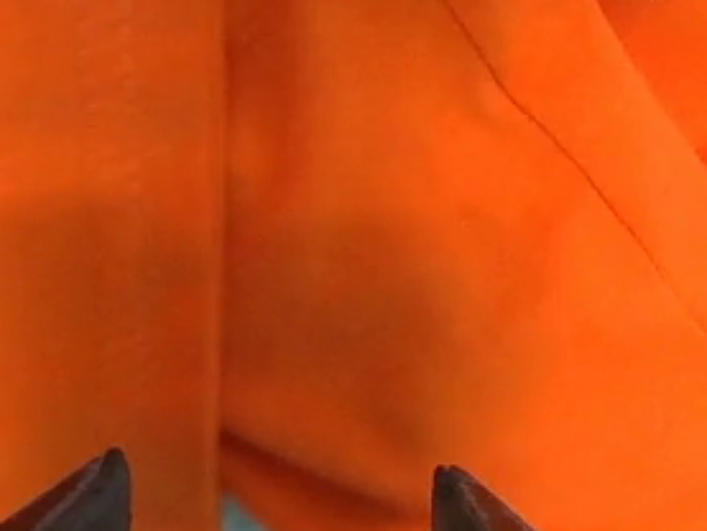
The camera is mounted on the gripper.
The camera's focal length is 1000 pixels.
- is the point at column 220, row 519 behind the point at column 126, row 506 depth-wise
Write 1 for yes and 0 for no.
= 1
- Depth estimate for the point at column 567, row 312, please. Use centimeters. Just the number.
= 17.3
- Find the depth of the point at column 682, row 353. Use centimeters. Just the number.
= 18.3
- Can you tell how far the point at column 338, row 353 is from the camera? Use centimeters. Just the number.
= 16.1
